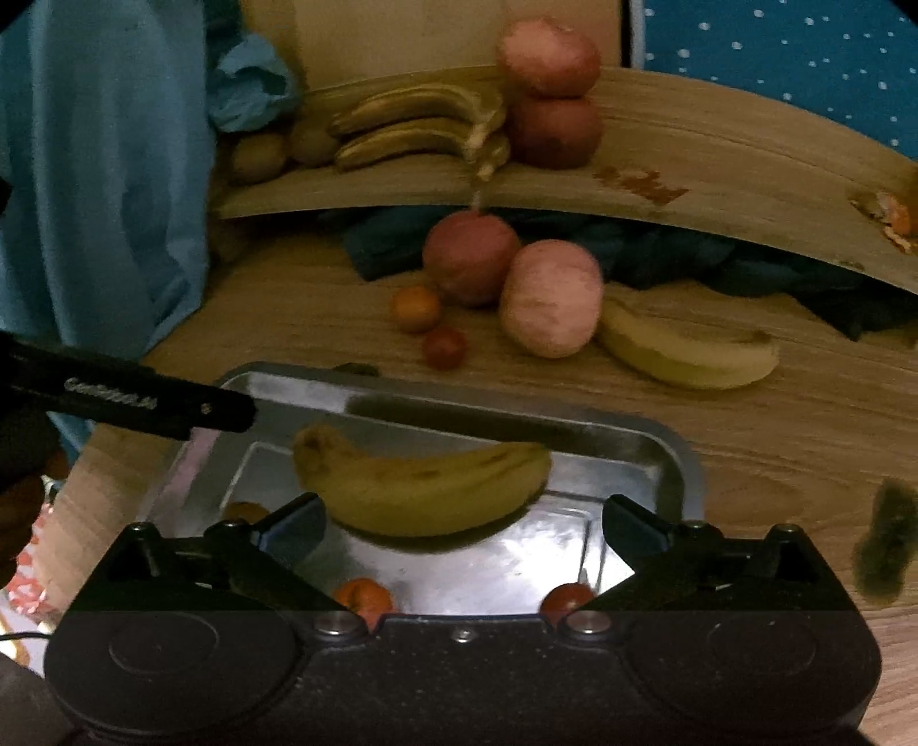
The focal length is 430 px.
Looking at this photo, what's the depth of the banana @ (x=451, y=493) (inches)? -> About 6.9 in
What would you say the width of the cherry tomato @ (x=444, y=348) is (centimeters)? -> About 2.6 cm
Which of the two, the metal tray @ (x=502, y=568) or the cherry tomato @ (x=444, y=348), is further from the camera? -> The cherry tomato
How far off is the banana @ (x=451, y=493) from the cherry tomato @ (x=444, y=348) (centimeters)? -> About 9.6 cm
